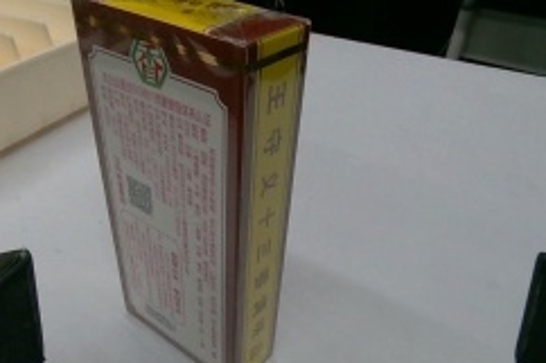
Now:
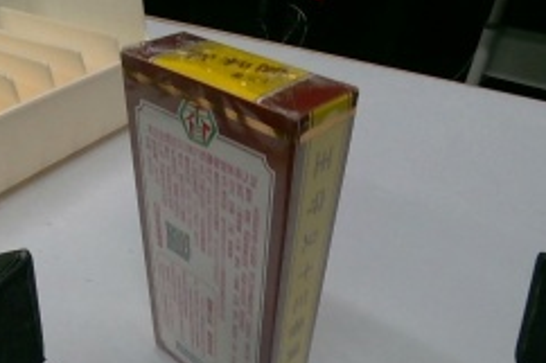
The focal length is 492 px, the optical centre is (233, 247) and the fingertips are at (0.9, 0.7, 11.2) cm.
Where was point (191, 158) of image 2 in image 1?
[146, 103]
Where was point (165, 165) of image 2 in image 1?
[122, 114]
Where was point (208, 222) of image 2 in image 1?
[167, 169]
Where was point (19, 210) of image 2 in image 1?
out of view
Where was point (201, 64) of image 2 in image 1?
[152, 2]
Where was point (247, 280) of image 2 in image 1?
[207, 228]
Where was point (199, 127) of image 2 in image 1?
[152, 68]
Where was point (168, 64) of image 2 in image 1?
[117, 3]
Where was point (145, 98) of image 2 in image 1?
[98, 43]
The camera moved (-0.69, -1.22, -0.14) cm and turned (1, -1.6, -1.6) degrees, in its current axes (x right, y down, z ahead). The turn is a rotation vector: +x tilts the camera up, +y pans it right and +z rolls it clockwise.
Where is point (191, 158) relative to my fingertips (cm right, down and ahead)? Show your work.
Match in image 1: (146, 103)
Lens distortion: small
Corrected for the turn = (146, 103) rotated by (-1, 1.6, 1.6) degrees = (164, 111)
Disparity in y = 111 - 158 = -47 px
Pixels from centre = 111 - 247 = -136 px
Depth = (focal length * move down - pixels from centre * move ahead) / disparity = (492 * (-1.22) - (-136) * (-0.14)) / (-47) = (-600.24 - 19.04) / (-47) = -619.28 / (-47) = 13.2 cm
Right of the camera = (x - centre x) * depth / focal length = (191 - 233) * 13.2 / 492 = -1.1 cm
Down from the camera = (y - centre y) * depth / focal length = (158 - 247) * 13.2 / 492 = -2.4 cm
Offset = (right, down, depth) - fingertips = (-1.1, -2.4, 13.2) - (0.9, 0.7, 11.2) = (-2.0, -3.1, 2.0) cm
Would the fingertips close on that exact spot? no
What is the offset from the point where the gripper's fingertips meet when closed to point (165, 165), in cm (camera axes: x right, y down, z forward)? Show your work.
Match in image 1: (122, 114)
Lens distortion: small
Corrected for the turn = (122, 114) rotated by (-1, 1.6, 1.6) degrees = (140, 121)
Disparity in y = 121 - 165 = -44 px
Pixels from centre = 121 - 247 = -126 px
Depth = (focal length * move down - pixels from centre * move ahead) / disparity = (492 * (-1.22) - (-126) * (-0.14)) / (-44) = (-600.24 - 17.64) / (-44) = -617.88 / (-44) = 14.0 cm
Right of the camera = (x - centre x) * depth / focal length = (165 - 233) * 14.0 / 492 = -1.9 cm
Down from the camera = (y - centre y) * depth / focal length = (165 - 247) * 14.0 / 492 = -2.3 cm
Offset = (right, down, depth) - fingertips = (-1.9, -2.3, 14.0) - (0.9, 0.7, 11.2) = (-2.8, -3.0, 2.8) cm
Would the fingertips close on that exact spot? no
